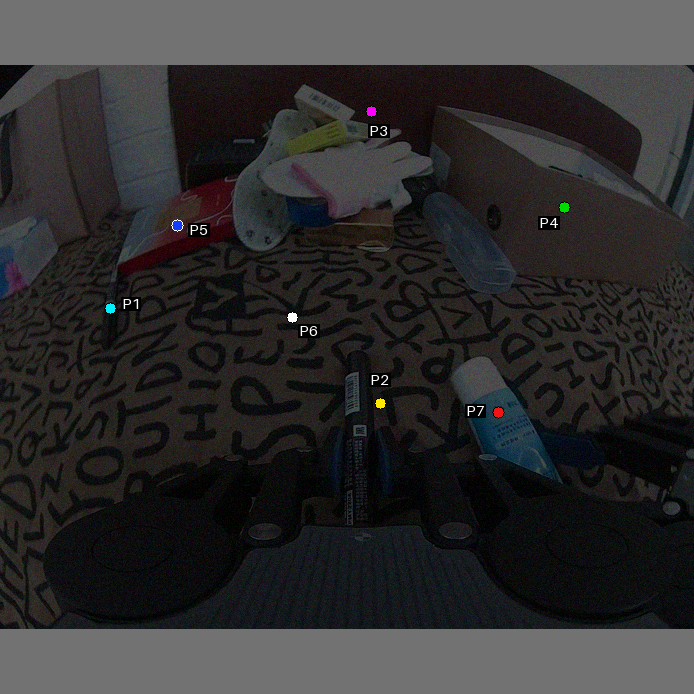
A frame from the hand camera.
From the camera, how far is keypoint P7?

Somewhere near 157mm.

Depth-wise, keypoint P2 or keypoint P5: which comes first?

Keypoint P2 is closer to the camera.

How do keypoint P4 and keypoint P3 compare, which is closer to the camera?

It looks like keypoint P4 is nearer.

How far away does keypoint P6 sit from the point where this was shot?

Around 221mm.

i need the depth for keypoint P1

Looks like 213mm.

